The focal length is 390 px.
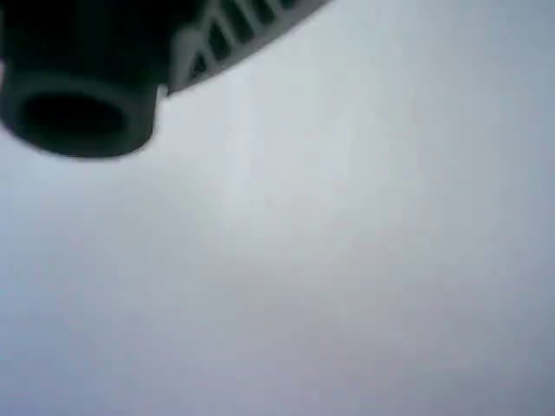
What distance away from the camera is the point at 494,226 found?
18.2 centimetres

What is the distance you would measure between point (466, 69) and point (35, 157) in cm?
19.1

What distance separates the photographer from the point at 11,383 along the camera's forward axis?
0.206 metres

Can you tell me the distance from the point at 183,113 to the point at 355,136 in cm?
7.6

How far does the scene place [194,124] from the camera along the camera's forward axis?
171mm

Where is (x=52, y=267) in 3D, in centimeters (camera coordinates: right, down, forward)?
(-11.2, 2.8, 18.8)

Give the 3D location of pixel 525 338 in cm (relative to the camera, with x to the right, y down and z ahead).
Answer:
(11.9, 6.5, 19.7)

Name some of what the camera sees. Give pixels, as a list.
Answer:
- black sleeve (77, 107)

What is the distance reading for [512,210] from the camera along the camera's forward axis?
0.592ft

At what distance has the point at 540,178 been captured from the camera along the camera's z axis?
0.579ft

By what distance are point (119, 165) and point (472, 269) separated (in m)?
0.171

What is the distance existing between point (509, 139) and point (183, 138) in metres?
0.143

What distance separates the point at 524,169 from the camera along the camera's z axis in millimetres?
176

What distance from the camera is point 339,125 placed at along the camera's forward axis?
17.1cm

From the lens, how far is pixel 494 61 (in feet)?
0.539
